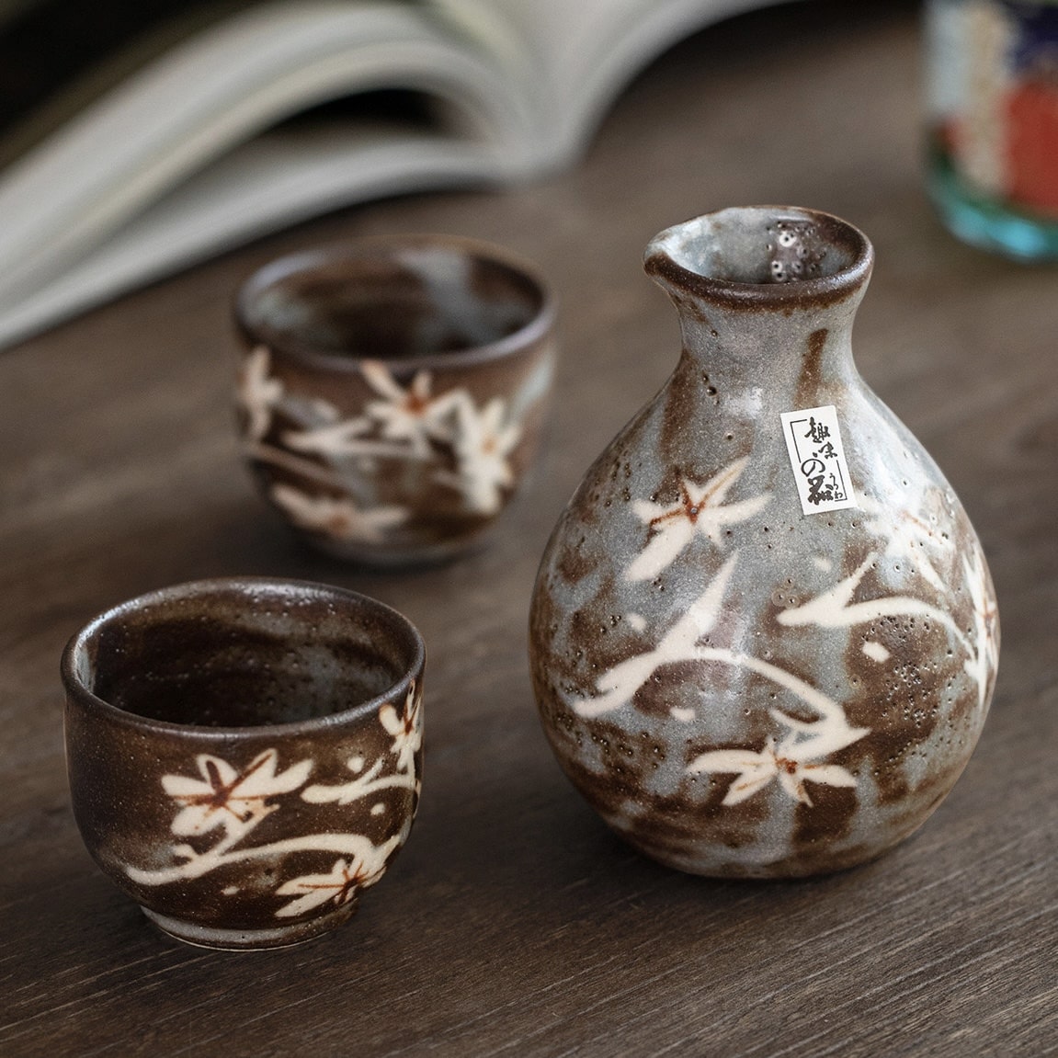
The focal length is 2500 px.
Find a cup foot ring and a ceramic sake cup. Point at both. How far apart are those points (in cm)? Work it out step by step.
Cup foot ring: at (250, 934), depth ≈ 42.8 cm
Ceramic sake cup: at (245, 754), depth ≈ 40.4 cm
Gap across the image ≈ 3.3 cm
Depth gap = 42.8 - 40.4 = 2.4 cm
Total distance = √(gap across the image² + depth gap²) = √(3.3² + 2.4²) = 4.1 cm
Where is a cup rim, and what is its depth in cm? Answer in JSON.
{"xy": [240, 733], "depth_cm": 40.4}
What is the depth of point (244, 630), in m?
0.455
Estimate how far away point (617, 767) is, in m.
0.431
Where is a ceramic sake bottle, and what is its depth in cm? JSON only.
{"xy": [763, 583], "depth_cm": 41.6}
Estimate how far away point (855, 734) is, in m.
0.420
